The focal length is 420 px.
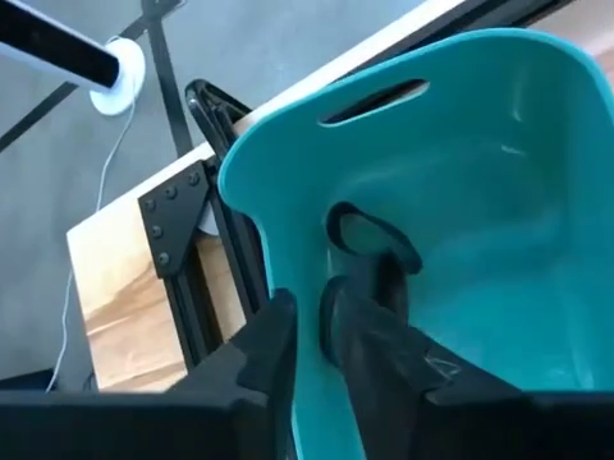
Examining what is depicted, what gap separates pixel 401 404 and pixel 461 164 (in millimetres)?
168

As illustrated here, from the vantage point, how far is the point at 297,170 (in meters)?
0.203

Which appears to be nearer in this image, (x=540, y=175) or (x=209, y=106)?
(x=540, y=175)

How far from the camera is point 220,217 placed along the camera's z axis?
0.251 m

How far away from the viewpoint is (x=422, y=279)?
0.218 metres

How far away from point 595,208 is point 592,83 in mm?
48

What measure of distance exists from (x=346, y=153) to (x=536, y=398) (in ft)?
0.589

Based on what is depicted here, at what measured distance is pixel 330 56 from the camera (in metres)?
1.133

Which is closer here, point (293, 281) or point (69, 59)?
point (293, 281)

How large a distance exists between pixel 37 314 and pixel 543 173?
1894 millimetres

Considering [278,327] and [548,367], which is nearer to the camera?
[278,327]

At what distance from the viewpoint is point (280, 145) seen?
18.5 centimetres

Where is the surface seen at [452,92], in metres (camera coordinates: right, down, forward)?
(0.058, -0.056, 0.171)

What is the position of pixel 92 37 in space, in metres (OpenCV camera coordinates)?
(-0.847, -0.760, 1.576)

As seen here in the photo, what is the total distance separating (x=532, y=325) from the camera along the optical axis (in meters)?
0.196

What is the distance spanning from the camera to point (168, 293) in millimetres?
267

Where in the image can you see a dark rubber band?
[370, 239]

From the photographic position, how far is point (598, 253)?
0.161 metres
